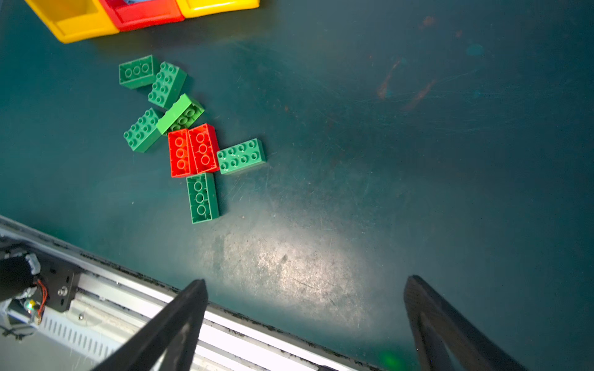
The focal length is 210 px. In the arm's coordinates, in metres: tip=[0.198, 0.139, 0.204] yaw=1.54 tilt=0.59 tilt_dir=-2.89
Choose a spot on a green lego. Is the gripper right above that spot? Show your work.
Green lego: pixel (242, 156)
Going straight down, the gripper lands at: (320, 227)
Error right in the image ≈ -0.106 m
Error up in the image ≈ 0.092 m
Image right, in the arm's axes = (cos(yaw), sin(yaw)) = (cos(1.54), sin(1.54)) = (0.031, 1.000)
Image up, in the arm's axes = (-sin(yaw), cos(yaw)) = (-1.000, 0.031)
Move = error right × image right + error up × image up = -0.106 × (0.031, 1.000) + 0.092 × (-1.000, 0.031) = (-0.095, -0.103) m
New position = tip + move = (0.198, 0.139) + (-0.095, -0.103) = (0.103, 0.036) m
Length of the move = √((-0.095)² + (-0.103)²) = 0.140 m
Lined up (within 0.02 m)? 0.140 ≥ 0.02, so no
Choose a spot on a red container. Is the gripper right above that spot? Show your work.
Red container: pixel (137, 16)
Going straight down, the gripper lands at: (320, 227)
Error right in the image ≈ -0.278 m
Error up in the image ≈ 0.302 m
Image right, in the arm's axes = (cos(yaw), sin(yaw)) = (cos(1.54), sin(1.54)) = (0.031, 1.000)
Image up, in the arm's axes = (-sin(yaw), cos(yaw)) = (-1.000, 0.031)
Move = error right × image right + error up × image up = -0.278 × (0.031, 1.000) + 0.302 × (-1.000, 0.031) = (-0.311, -0.269) m
New position = tip + move = (0.198, 0.139) + (-0.311, -0.269) = (-0.113, -0.130) m
Length of the move = √((-0.311)² + (-0.269)²) = 0.411 m
Lined up (within 0.02 m)? 0.411 ≥ 0.02, so no
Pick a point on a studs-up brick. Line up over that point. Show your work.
Studs-up brick: pixel (168, 85)
Going straight down, the gripper lands at: (320, 227)
Error right in the image ≈ -0.233 m
Error up in the image ≈ 0.201 m
Image right, in the arm's axes = (cos(yaw), sin(yaw)) = (cos(1.54), sin(1.54)) = (0.031, 1.000)
Image up, in the arm's axes = (-sin(yaw), cos(yaw)) = (-1.000, 0.031)
Move = error right × image right + error up × image up = -0.233 × (0.031, 1.000) + 0.201 × (-1.000, 0.031) = (-0.208, -0.227) m
New position = tip + move = (0.198, 0.139) + (-0.208, -0.227) = (-0.010, -0.088) m
Length of the move = √((-0.208)² + (-0.227)²) = 0.308 m
Lined up before the move (within 0.02 m)? 0.308 ≥ 0.02, so no
